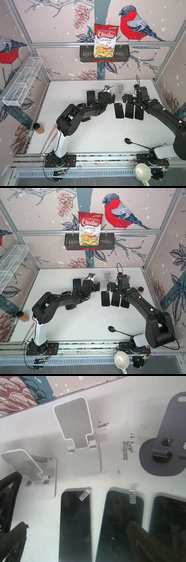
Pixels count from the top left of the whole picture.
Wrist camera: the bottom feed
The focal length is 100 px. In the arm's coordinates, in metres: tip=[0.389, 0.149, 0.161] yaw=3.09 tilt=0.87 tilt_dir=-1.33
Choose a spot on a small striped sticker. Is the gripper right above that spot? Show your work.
Small striped sticker: at (84, 495)
Spot straight below the gripper: (98, 516)
Offset right in the picture ≈ -0.027 m
Offset up in the picture ≈ 0.040 m
Picture right, in the arm's axes = (cos(yaw), sin(yaw)) = (cos(3.09), sin(3.09)) = (-0.999, 0.052)
Picture up, in the arm's axes = (-sin(yaw), cos(yaw)) = (-0.052, -0.999)
Move = offset right × picture right + offset up × picture up = -0.027 × (-0.999, 0.052) + 0.040 × (-0.052, -0.999) = (0.025, -0.041) m
Target = tip + move = (0.389, 0.149) + (0.025, -0.041) = (0.414, 0.108) m
Distance to move = √(0.025² + (-0.041)²) = 0.048 m
Lined up (within 0.02 m)? 0.048 ≥ 0.02, so no
